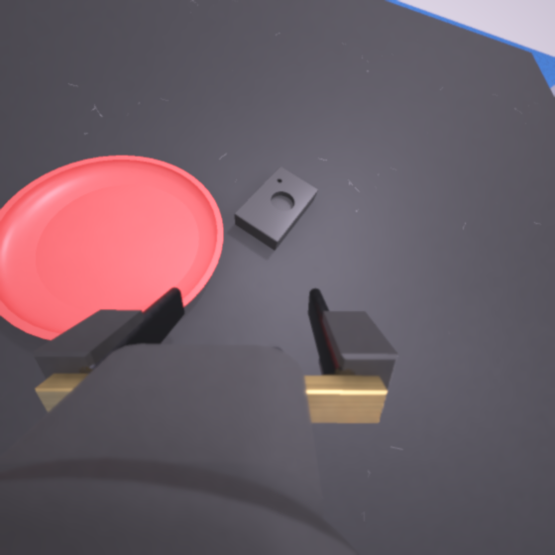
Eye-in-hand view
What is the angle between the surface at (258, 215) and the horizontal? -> 0 deg.
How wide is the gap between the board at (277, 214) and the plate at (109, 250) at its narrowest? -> 1.0 cm.
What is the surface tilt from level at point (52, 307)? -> 20 deg.
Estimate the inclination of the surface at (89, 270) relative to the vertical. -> 90 deg.
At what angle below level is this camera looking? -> 68 deg.
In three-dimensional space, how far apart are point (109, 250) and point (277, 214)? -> 12.0 cm.
